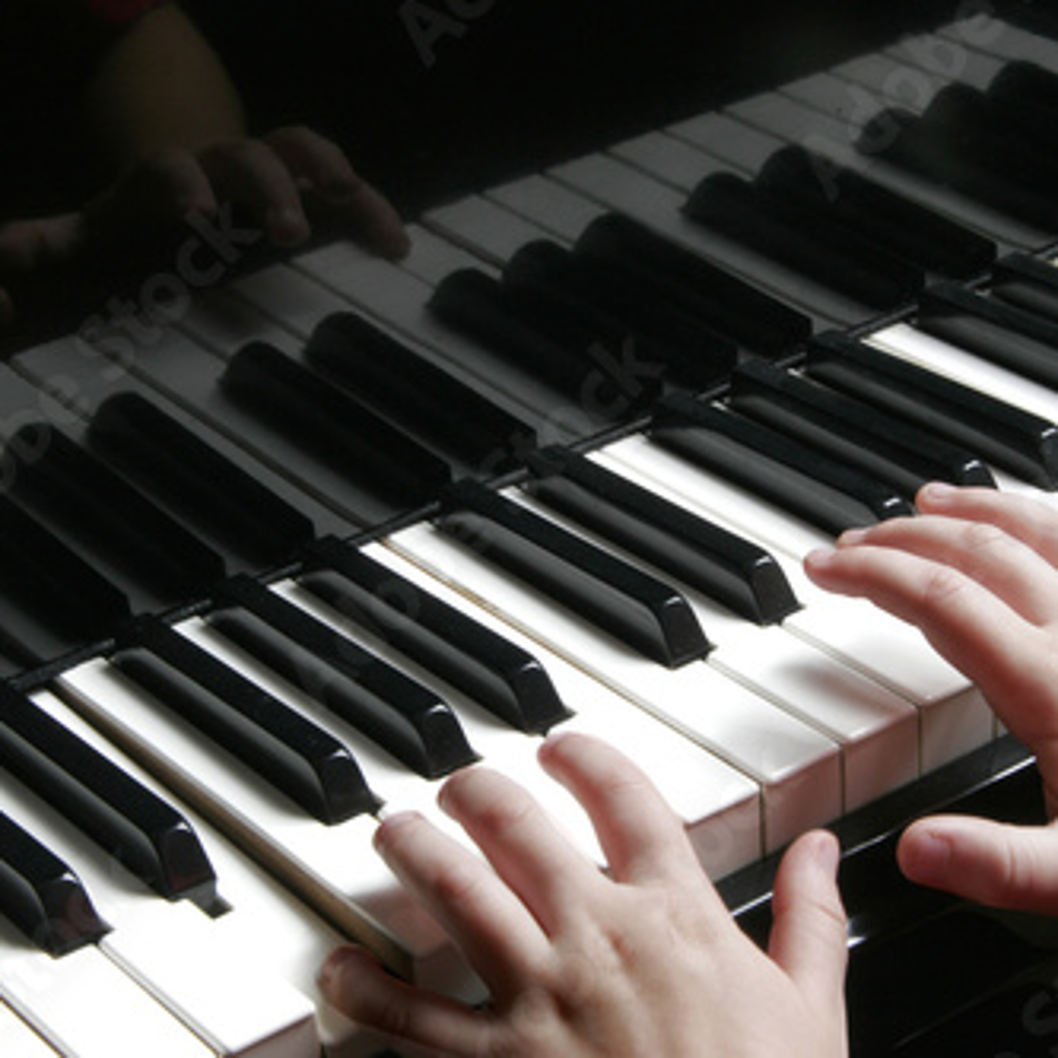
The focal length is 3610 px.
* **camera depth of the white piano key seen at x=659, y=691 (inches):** 34
